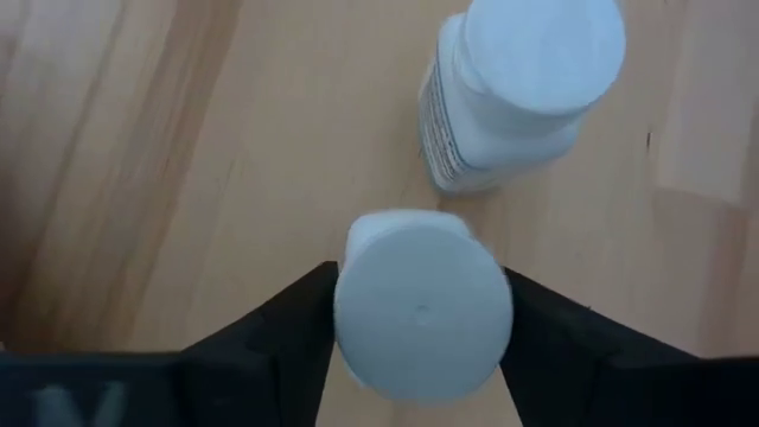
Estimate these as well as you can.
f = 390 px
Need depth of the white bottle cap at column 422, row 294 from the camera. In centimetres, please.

8.2

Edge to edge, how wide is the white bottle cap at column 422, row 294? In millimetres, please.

38

